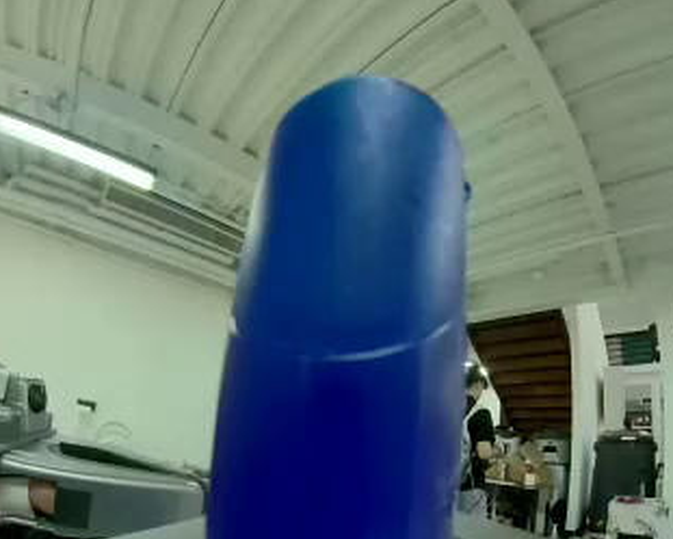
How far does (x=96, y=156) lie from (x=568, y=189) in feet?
10.01

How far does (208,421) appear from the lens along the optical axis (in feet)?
9.78

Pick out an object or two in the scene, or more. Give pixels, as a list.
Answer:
- blue bottle [340, 414]

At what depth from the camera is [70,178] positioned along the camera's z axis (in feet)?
7.82

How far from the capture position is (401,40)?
4.630 feet

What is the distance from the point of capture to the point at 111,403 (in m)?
2.45

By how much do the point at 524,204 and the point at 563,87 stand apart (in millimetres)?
967

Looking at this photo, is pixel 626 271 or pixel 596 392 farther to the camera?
pixel 596 392

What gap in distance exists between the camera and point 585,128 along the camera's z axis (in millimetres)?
1570

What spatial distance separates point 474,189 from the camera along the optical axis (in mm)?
2208

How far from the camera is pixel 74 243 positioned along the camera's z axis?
2.65 metres

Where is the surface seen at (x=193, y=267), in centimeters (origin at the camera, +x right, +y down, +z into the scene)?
(-131.8, -4.9, 293.7)

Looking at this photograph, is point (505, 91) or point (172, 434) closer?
point (505, 91)

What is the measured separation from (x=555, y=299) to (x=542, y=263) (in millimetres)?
433

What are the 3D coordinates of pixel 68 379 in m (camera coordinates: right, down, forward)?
(-2.351, 0.851, 2.284)

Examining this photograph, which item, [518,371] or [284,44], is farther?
[518,371]

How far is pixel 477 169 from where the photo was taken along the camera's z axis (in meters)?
2.06

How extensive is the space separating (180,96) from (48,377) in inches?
97.08
